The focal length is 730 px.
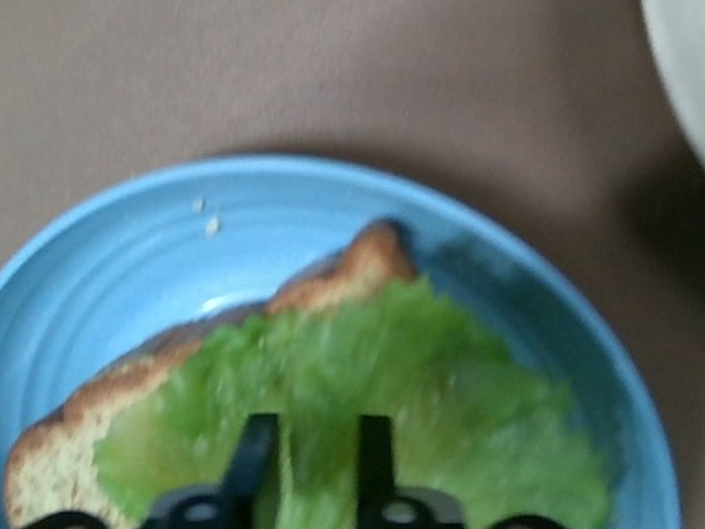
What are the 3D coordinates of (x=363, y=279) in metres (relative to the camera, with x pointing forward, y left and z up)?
(0.178, -0.003, -0.003)

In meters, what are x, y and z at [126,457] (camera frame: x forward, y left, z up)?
(0.187, 0.057, -0.048)

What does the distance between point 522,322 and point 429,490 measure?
5.8 cm

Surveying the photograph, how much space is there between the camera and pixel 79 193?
20.9 cm

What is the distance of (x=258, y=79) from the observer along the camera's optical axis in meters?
0.190

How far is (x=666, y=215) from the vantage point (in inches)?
7.19

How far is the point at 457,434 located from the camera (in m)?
0.169

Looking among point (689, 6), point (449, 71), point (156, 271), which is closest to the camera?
point (689, 6)

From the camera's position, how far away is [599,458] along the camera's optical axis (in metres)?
0.181

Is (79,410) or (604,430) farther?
(79,410)

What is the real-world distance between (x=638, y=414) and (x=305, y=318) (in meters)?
0.083

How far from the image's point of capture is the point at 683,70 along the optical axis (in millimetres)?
148

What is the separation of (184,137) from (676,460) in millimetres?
163

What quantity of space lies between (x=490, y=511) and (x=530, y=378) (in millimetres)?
33

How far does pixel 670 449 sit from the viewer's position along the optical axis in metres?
0.203

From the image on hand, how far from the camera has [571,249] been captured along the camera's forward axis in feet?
0.622

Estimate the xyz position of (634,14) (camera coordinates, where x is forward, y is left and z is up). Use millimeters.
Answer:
(169, -68, 61)

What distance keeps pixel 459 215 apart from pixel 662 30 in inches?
2.30

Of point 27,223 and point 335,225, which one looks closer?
point 335,225

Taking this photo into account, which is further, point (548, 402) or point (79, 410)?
point (79, 410)

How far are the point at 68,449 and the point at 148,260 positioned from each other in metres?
0.057

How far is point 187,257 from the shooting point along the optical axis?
0.198m

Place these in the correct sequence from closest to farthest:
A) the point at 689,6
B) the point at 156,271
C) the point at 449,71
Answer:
1. the point at 689,6
2. the point at 449,71
3. the point at 156,271
